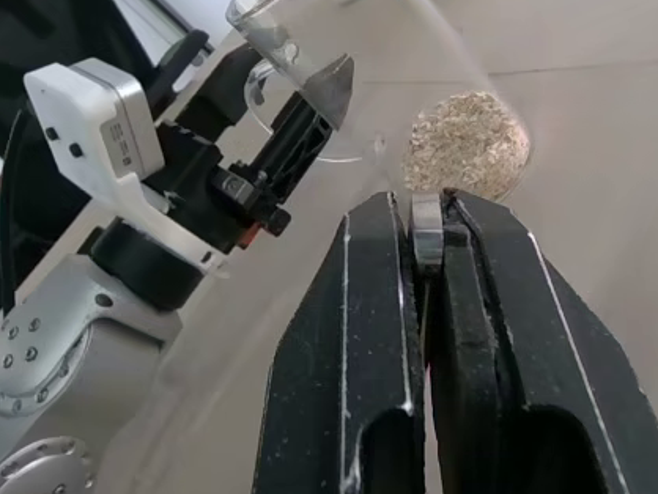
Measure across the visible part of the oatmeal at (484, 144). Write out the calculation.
Real size ≈ 4.6 cm
Opposite edges: (411, 136), (526, 150)
Size in pixels = √((526 - 411)² + (150 - 136)²) = 116 px
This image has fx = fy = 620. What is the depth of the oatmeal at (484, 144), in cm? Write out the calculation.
Distance = focal length × real size / size in pixels = 620 × 4.6 / 116 = 24.6 cm
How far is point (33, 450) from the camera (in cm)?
21.3
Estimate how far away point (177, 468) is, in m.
0.260
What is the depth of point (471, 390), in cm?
5.9
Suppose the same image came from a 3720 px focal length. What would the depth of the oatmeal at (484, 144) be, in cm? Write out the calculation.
Distance = focal length × real size / size in pixels = 3720 × 4.6 / 116 = 147.5 cm
